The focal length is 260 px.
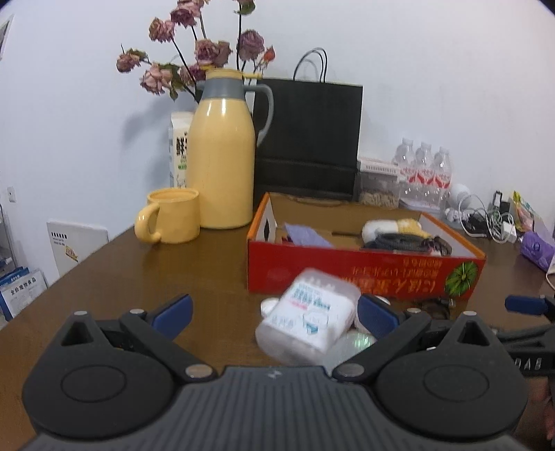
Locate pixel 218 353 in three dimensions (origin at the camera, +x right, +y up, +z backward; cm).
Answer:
(-5.1, -10.8, -20.9)

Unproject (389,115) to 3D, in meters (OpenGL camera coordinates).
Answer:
(0.313, 0.321, -0.613)

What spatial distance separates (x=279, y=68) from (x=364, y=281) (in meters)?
0.592

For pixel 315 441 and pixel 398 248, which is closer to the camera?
pixel 315 441

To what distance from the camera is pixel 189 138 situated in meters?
0.445

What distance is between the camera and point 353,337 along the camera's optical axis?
0.587ft

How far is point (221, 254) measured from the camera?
0.391 metres

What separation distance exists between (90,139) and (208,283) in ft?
2.588

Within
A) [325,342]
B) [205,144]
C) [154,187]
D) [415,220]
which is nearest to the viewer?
[325,342]

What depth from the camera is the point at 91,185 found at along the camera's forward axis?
758 millimetres

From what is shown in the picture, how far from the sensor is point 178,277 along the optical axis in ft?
1.058

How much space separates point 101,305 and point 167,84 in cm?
45.1

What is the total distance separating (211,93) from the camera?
0.423 meters

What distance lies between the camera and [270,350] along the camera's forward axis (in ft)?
0.650

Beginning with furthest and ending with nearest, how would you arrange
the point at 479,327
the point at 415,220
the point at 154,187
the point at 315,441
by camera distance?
the point at 154,187 > the point at 415,220 > the point at 479,327 > the point at 315,441

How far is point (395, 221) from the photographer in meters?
0.477

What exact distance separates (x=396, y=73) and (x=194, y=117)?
552 millimetres

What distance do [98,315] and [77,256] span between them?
35.87 inches

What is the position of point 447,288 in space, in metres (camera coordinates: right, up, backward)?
(0.228, -0.076, -0.283)

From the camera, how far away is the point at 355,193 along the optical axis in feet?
1.967

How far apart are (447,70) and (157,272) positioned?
34.90 inches

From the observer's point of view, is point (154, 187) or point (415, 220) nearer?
point (415, 220)

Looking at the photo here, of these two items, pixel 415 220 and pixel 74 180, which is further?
pixel 74 180
